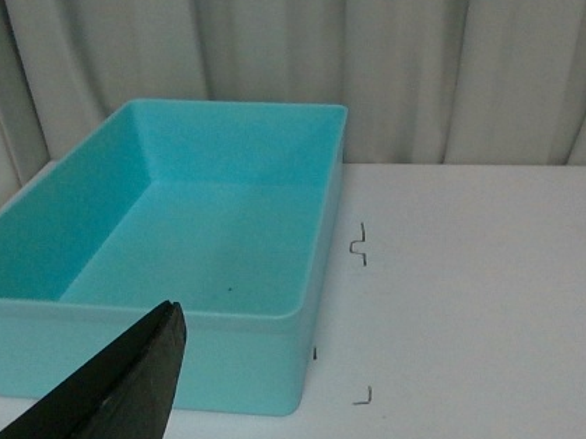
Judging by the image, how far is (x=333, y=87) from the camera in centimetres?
59.4

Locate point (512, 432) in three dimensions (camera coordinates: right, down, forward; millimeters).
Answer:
(147, 143, 367)

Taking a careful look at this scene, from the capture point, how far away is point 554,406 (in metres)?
0.382

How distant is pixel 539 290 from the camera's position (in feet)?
1.566

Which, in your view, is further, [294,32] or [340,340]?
[294,32]

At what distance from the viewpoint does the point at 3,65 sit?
59.7cm

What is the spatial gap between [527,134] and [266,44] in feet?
0.988

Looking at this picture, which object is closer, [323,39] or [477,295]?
[477,295]

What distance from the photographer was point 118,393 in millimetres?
81

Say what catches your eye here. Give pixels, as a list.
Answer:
- turquoise bin (309, 264)

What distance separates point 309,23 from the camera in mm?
559

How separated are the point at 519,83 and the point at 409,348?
1.029 ft

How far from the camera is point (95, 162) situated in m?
0.545

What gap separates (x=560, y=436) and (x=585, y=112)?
0.380 m

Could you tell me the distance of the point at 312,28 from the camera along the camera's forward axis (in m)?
0.561

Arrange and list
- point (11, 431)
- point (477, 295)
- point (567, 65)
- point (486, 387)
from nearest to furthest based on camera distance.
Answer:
point (11, 431), point (486, 387), point (477, 295), point (567, 65)

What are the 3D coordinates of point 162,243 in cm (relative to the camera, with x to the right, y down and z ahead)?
(-12.4, 2.3, 55.8)

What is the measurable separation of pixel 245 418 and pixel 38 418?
0.334 m
